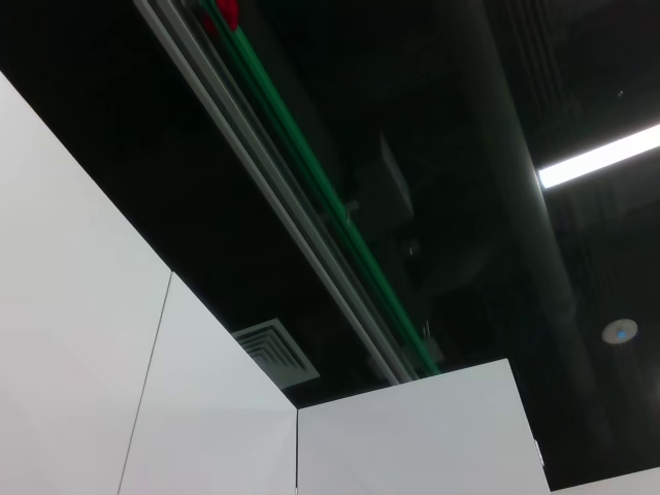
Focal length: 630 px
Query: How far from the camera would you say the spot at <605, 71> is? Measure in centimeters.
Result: 265.1
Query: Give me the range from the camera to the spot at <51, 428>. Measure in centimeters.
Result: 61.9
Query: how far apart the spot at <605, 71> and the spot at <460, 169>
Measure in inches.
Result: 28.0
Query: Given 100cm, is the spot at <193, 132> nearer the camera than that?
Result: no
